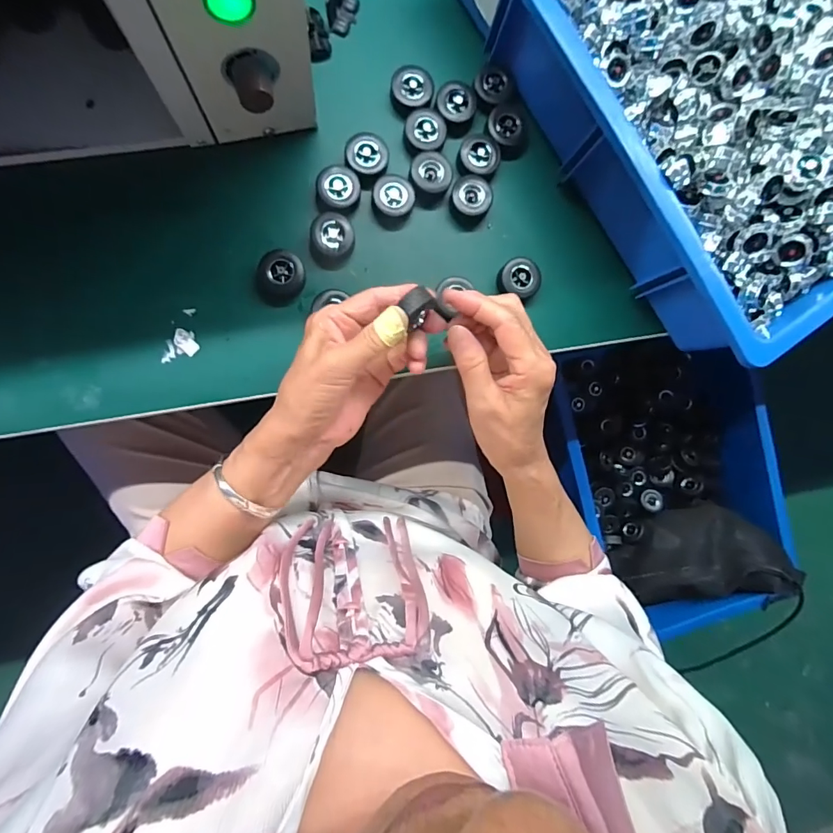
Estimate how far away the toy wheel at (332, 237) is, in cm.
38.9
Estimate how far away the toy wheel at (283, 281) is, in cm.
38.0
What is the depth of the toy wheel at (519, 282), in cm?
41.1
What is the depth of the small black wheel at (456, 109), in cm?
40.5
